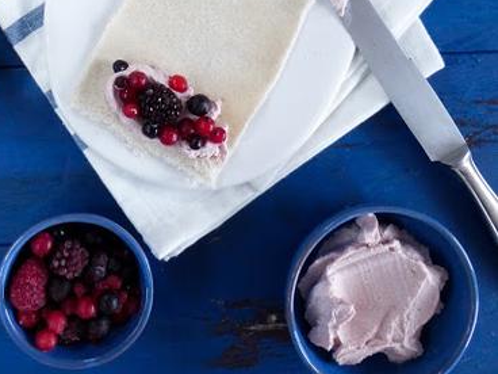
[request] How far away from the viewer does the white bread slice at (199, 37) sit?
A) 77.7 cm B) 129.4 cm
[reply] A) 77.7 cm
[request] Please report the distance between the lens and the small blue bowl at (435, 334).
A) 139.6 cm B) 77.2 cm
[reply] B) 77.2 cm
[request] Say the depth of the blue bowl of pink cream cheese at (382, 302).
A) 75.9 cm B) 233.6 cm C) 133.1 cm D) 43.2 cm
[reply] A) 75.9 cm
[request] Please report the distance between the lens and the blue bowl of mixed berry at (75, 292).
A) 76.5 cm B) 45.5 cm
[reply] A) 76.5 cm
